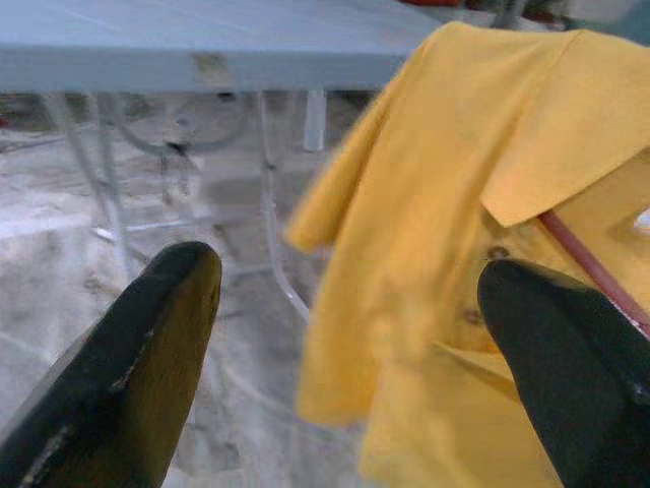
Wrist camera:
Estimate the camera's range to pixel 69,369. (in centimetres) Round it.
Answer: 6
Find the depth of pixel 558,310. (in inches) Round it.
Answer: 3
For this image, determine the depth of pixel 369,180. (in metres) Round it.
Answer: 0.33
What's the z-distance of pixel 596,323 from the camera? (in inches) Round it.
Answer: 3
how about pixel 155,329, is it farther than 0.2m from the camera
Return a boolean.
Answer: False
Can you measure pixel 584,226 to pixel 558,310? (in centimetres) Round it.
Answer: 18
